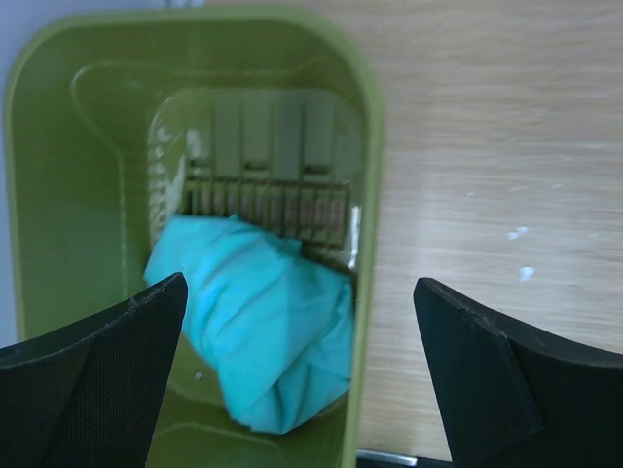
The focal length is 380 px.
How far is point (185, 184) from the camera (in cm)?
41.0
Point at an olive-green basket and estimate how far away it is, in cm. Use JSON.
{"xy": [78, 146], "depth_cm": 32.6}
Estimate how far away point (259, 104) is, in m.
0.378
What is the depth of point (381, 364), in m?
0.420
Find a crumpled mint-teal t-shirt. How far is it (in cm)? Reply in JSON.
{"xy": [258, 327], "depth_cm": 35.9}
